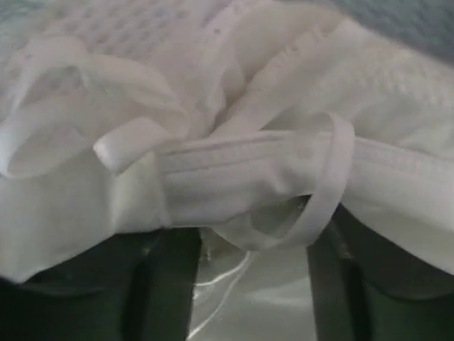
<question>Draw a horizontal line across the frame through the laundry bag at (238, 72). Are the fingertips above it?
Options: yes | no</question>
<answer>no</answer>
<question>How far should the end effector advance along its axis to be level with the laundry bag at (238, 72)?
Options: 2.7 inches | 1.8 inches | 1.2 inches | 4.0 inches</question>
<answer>1.2 inches</answer>
